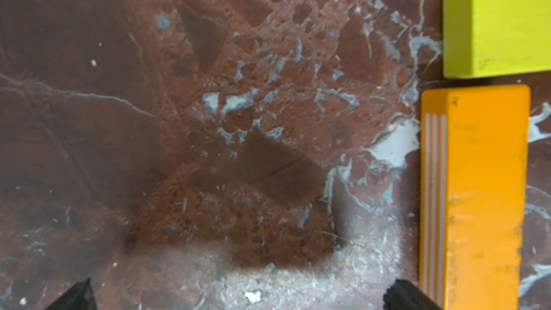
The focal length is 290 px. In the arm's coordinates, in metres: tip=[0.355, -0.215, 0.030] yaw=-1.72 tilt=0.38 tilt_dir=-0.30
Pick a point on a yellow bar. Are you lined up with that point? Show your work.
Yellow bar: at (542, 21)
Spot straight below the gripper: (238, 265)
Gap right in the picture ~ 0.096 m
Gap up in the picture ~ 0.082 m
Picture right, in the arm's axes = (cos(yaw), sin(yaw)) = (cos(-1.72), sin(-1.72)) = (-0.149, -0.989)
Picture up, in the arm's axes = (-sin(yaw), cos(yaw)) = (0.989, -0.149)
Move = gap right * picture right + gap up * picture up = 0.096 * (-0.149, -0.989) + 0.082 * (0.989, -0.149) = (0.067, -0.107) m
Goal = tip + move = (0.355, -0.215) + (0.067, -0.107) = (0.422, -0.322) m
Distance to move = sqrt(0.067**2 + (-0.107)**2) = 0.126 m
Lined up (within 0.02 m)? 0.126 >= 0.02, so no
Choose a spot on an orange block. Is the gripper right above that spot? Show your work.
Orange block: at (475, 121)
Spot straight below the gripper: (238, 265)
Gap right in the picture ~ 0.077 m
Gap up in the picture ~ 0.052 m
Picture right, in the arm's axes = (cos(yaw), sin(yaw)) = (cos(-1.72), sin(-1.72)) = (-0.149, -0.989)
Picture up, in the arm's axes = (-sin(yaw), cos(yaw)) = (0.989, -0.149)
Move = gap right * picture right + gap up * picture up = 0.077 * (-0.149, -0.989) + 0.052 * (0.989, -0.149) = (0.040, -0.084) m
Goal = tip + move = (0.355, -0.215) + (0.040, -0.084) = (0.395, -0.299) m
Distance to move = sqrt(0.040**2 + (-0.084)**2) = 0.093 m
Lined up (within 0.02 m)? 0.093 >= 0.02, so no
